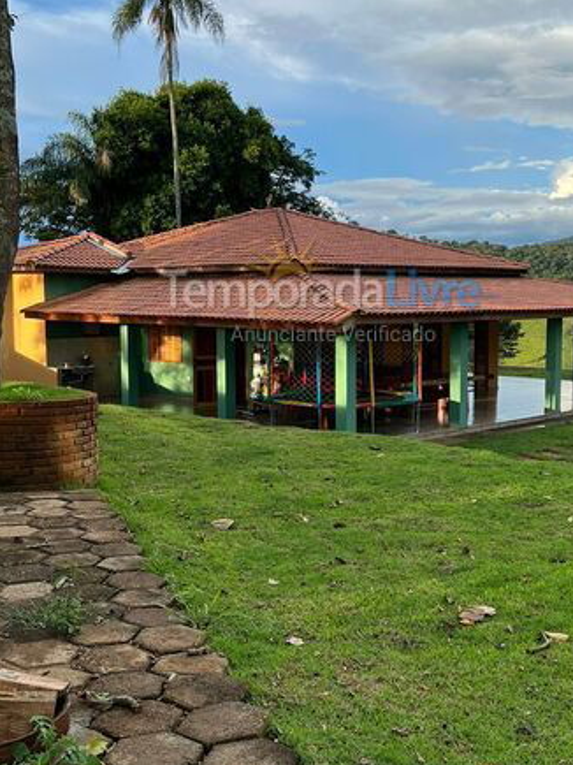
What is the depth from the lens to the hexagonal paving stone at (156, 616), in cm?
403.9
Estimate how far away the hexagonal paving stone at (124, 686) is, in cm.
330.5
